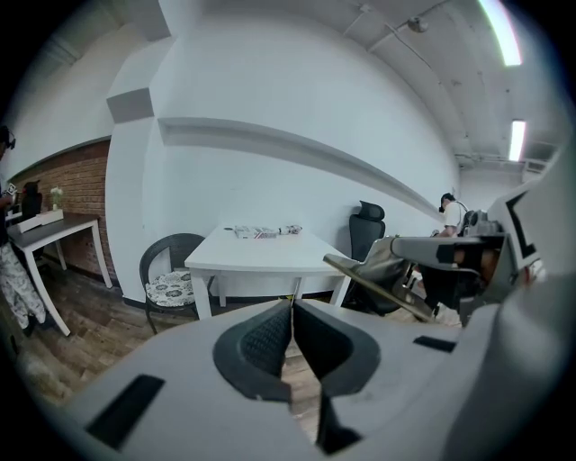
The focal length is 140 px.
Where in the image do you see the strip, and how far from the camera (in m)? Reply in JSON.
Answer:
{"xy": [378, 289], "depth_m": 0.163}

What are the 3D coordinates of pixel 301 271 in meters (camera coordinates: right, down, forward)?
(0.050, 0.175, 0.567)

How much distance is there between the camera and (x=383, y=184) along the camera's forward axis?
1369mm

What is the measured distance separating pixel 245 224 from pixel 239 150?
0.568 m

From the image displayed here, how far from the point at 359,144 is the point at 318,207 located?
67.7 centimetres

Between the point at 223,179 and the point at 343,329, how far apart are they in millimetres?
1084

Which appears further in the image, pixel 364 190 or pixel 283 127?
pixel 364 190

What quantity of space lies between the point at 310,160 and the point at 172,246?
130.0 centimetres

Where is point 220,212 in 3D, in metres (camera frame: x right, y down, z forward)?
(-0.520, -0.142, 0.962)

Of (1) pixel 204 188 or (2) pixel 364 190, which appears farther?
(2) pixel 364 190

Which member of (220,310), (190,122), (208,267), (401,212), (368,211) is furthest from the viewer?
(401,212)

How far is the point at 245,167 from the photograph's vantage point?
93.8 centimetres

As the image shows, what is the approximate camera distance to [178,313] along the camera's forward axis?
33.93 inches

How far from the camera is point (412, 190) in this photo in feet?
4.481

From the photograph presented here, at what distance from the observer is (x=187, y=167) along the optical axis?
0.807 m

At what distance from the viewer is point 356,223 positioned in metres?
1.164

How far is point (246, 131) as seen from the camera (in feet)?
2.803

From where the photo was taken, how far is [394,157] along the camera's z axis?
1.145 m
